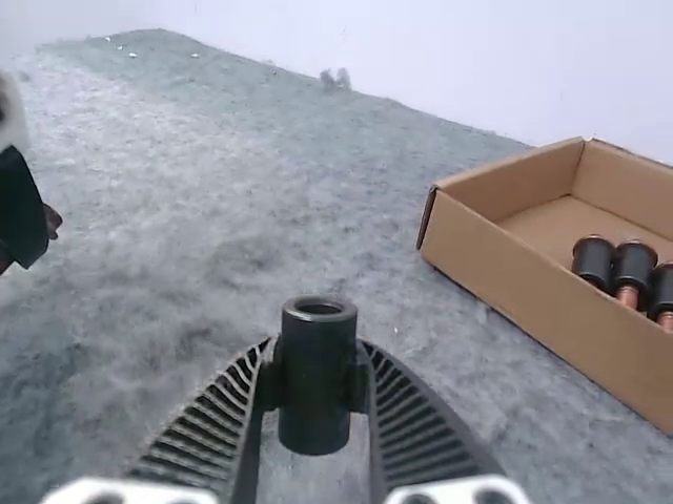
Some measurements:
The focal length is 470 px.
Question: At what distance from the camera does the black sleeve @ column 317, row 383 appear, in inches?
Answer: 4.4

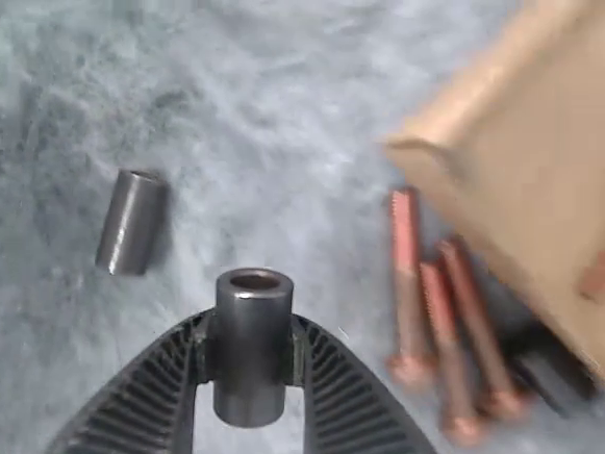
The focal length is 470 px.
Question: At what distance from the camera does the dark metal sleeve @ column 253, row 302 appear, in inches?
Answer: 4.3

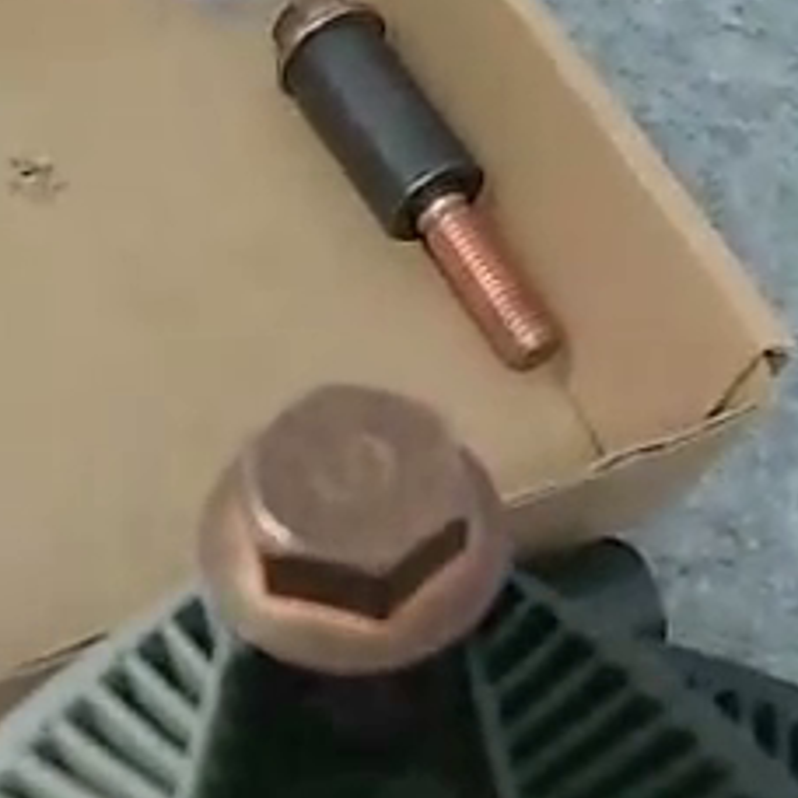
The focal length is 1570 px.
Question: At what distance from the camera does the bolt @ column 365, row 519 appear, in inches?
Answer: 4.3

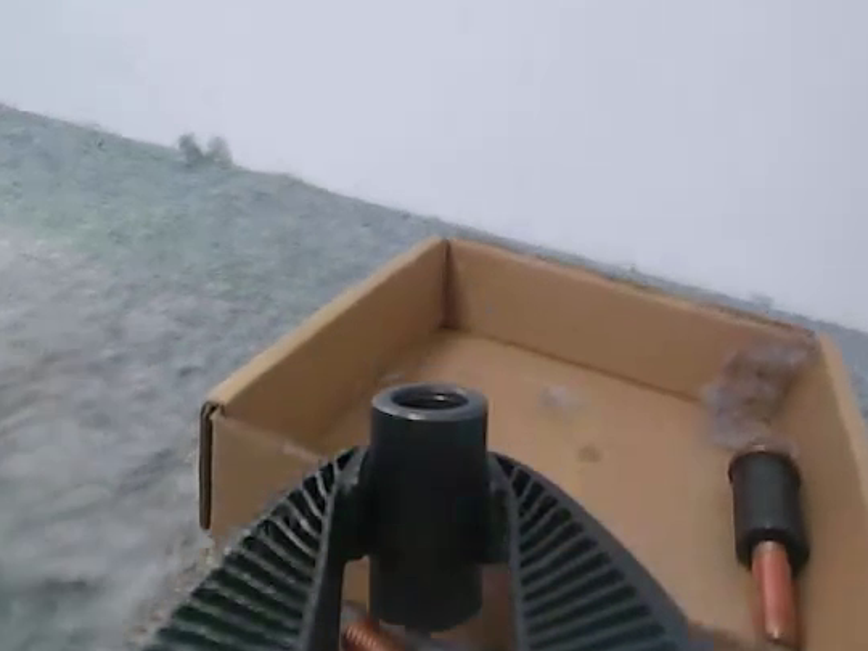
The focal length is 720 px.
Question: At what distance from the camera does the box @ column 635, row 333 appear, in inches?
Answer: 12.4

